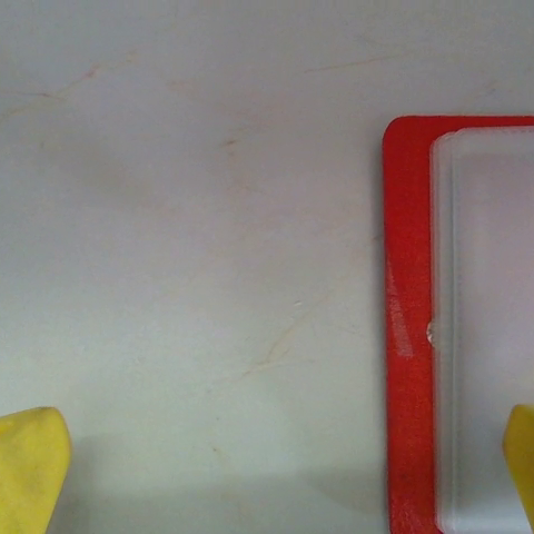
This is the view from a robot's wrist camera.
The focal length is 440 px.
Give the depth of the red cover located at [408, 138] relative to the camera.
A) 15.9 centimetres
B) 11.4 centimetres

B) 11.4 centimetres

Is the red cover on the gripper's right or left side?
A) right
B) left

A) right

Using the camera on my hand, how far up or down is the red cover from where I point?
A) 5.3 centimetres down
B) 5.3 centimetres up

B) 5.3 centimetres up

